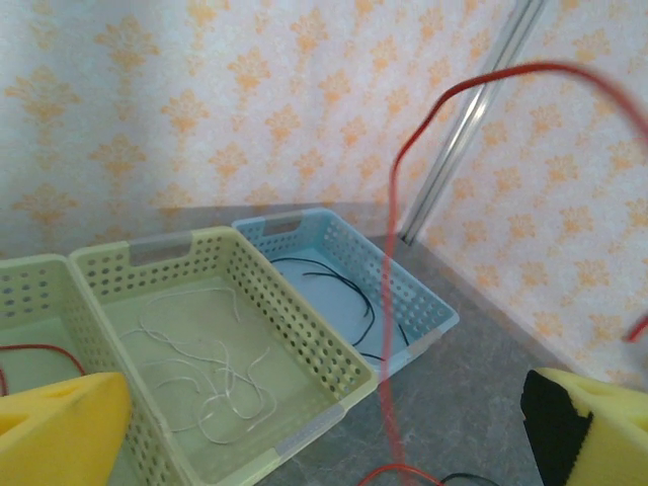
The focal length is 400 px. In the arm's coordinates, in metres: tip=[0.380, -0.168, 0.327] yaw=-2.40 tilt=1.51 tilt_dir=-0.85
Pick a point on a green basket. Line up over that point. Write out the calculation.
Green basket: pixel (46, 309)
Spot straight below the gripper: below the picture
Gap right in the picture ≈ -0.218 m
Gap up in the picture ≈ 0.265 m
Picture right, in the arm's axes = (cos(yaw), sin(yaw)) = (cos(-2.40), sin(-2.40)) = (-0.737, -0.675)
Picture up, in the arm's axes = (-sin(yaw), cos(yaw)) = (0.675, -0.737)
Move = gap right × picture right + gap up × picture up = -0.218 × (-0.737, -0.675) + 0.265 × (0.675, -0.737) = (0.340, -0.048) m
New position = tip + move = (0.380, -0.168) + (0.340, -0.048) = (0.720, -0.216) m
Distance to move = √(0.340² + (-0.048)²) = 0.343 m
Lined up before moving (within 0.02 m)? 0.343 ≥ 0.02, so no
